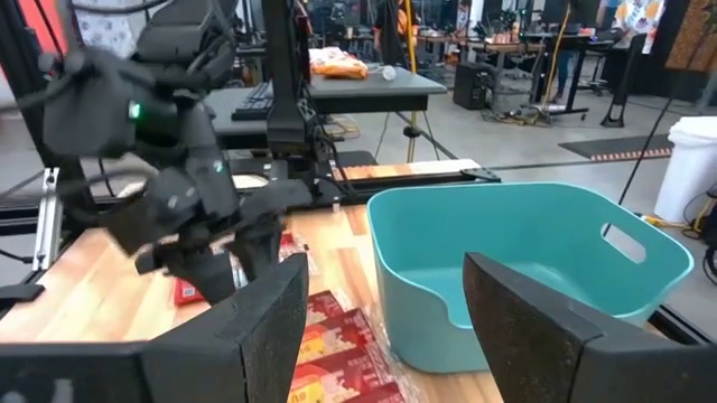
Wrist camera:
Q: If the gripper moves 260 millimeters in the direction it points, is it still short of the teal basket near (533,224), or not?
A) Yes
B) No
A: A)
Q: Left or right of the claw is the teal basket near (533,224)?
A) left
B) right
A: B)
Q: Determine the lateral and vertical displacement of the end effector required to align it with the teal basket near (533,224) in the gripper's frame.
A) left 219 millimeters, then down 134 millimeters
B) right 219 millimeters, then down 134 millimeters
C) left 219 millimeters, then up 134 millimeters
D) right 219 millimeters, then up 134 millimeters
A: B)
